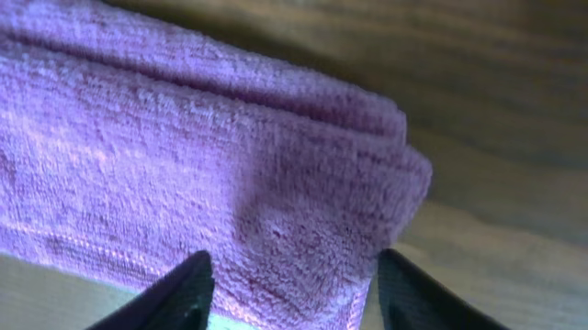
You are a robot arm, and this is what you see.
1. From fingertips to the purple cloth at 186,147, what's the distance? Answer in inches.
2.1
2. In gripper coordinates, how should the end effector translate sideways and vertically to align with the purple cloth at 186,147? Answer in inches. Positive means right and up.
-1.3, 1.4
